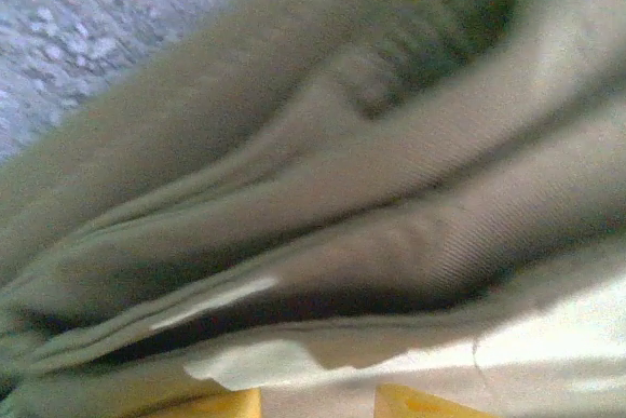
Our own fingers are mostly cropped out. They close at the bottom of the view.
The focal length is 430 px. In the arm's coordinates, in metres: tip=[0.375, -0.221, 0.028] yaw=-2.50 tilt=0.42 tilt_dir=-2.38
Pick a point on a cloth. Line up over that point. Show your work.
Cloth: pixel (343, 158)
Spot straight below the gripper: (308, 396)
Gap right in the image ≈ 0.007 m
Gap up in the image ≈ 0.053 m
Image right, in the arm's axes = (cos(yaw), sin(yaw)) = (cos(-2.50), sin(-2.50)) = (-0.801, -0.598)
Image up, in the arm's axes = (-sin(yaw), cos(yaw)) = (0.598, -0.801)
Move = gap right × image right + gap up × image up = 0.007 × (-0.801, -0.598) + 0.053 × (0.598, -0.801) = (0.026, -0.047) m
Goal = tip + move = (0.375, -0.221) + (0.026, -0.047) = (0.401, -0.268) m
Distance to move = √(0.026² + (-0.047)²) = 0.054 m
Already lined up (within 0.02 m)? 0.054 ≥ 0.02, so no
